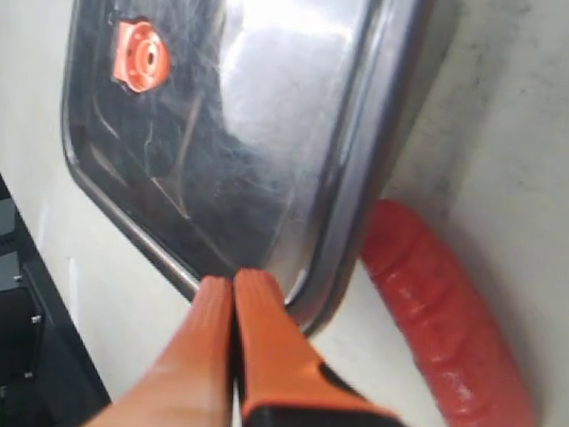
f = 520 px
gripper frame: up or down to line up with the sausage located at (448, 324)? Shift down.
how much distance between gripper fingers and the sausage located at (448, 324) I estimate 0.081m.
